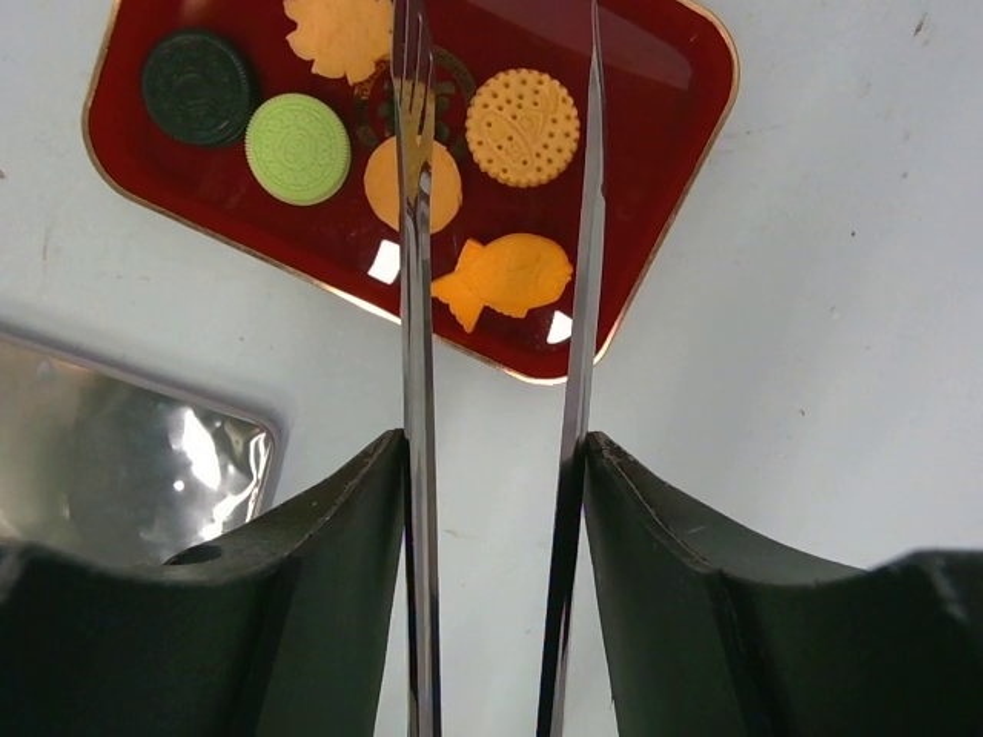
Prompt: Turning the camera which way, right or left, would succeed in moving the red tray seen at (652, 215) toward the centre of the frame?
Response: right

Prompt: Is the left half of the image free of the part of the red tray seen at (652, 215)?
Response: yes

